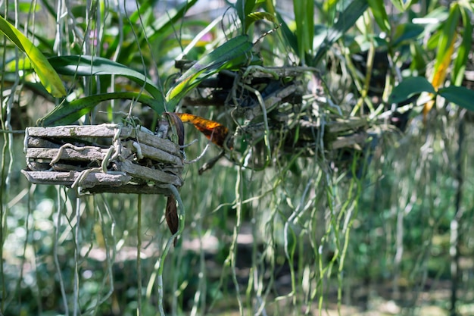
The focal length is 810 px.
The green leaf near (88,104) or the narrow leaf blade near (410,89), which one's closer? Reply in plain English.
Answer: The nearer one is the green leaf.
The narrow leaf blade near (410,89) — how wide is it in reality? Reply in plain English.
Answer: About 1.4 in.
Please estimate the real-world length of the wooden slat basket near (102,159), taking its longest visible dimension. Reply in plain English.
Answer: Around 8.0 in long.
